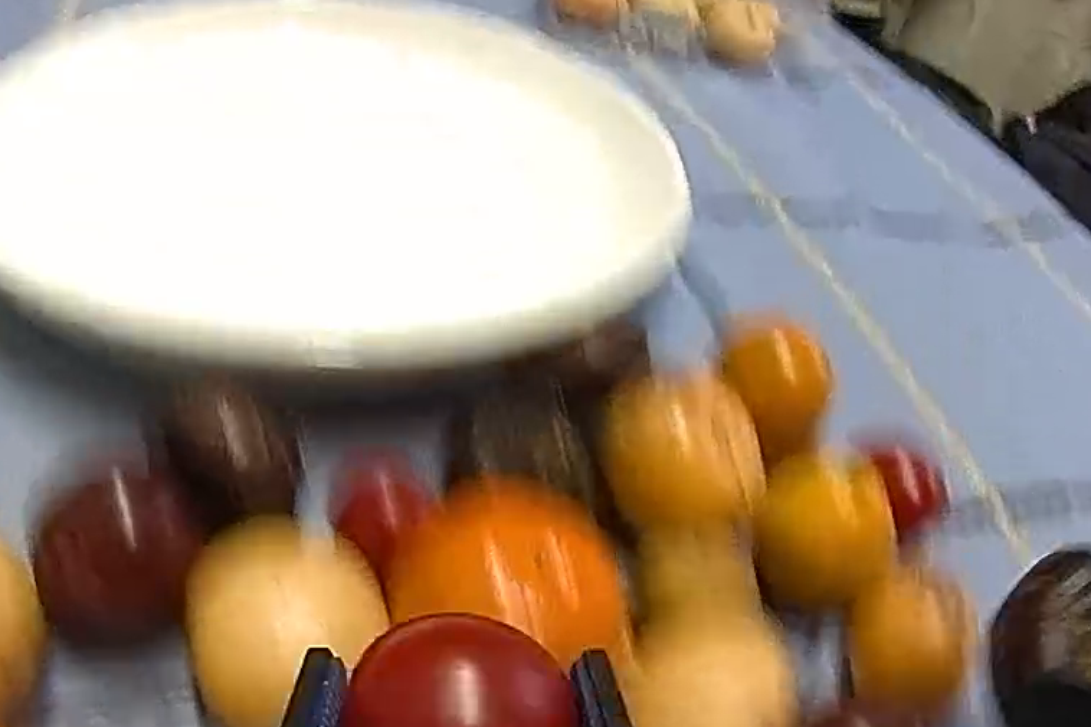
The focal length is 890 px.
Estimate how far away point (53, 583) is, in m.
0.16
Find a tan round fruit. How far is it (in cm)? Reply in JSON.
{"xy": [275, 590], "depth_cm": 16.6}
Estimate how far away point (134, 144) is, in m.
0.31
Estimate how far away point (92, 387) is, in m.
0.23
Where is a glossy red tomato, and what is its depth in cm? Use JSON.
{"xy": [458, 714], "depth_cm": 10.4}
